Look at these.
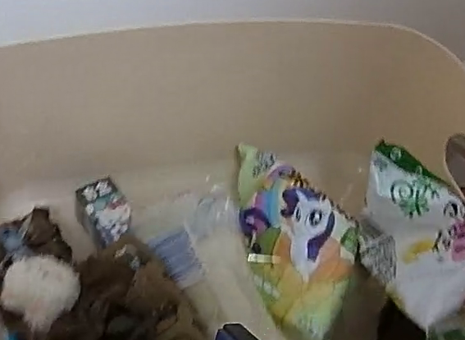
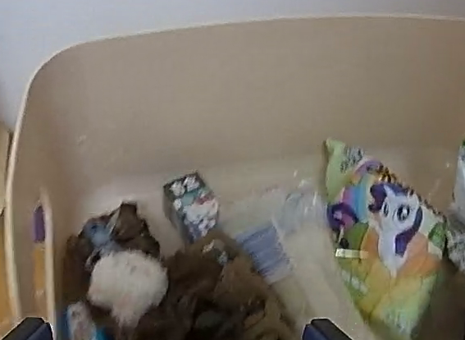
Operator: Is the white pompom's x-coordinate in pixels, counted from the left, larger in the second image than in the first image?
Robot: yes
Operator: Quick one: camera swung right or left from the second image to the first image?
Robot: right
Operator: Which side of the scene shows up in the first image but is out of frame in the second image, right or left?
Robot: right
